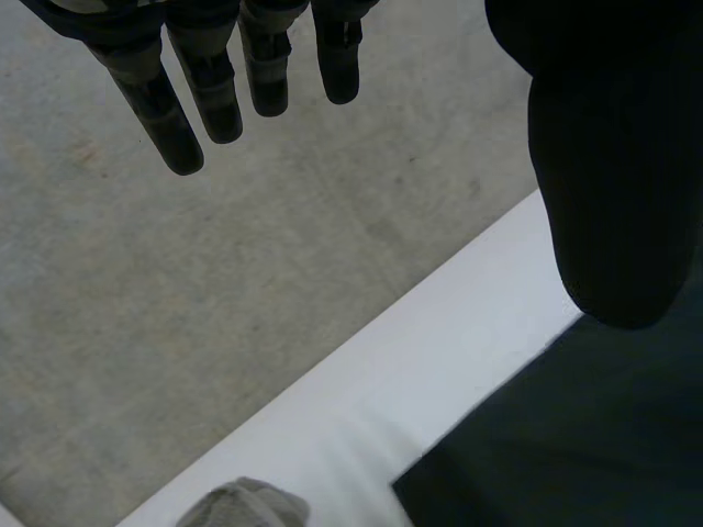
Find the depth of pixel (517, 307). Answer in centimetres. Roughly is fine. 45
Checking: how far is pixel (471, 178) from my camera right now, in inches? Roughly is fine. 28
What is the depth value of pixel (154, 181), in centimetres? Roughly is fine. 56
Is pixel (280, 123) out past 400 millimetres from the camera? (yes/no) yes
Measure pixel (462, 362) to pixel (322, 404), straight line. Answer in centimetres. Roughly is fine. 19
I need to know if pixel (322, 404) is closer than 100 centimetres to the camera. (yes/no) yes
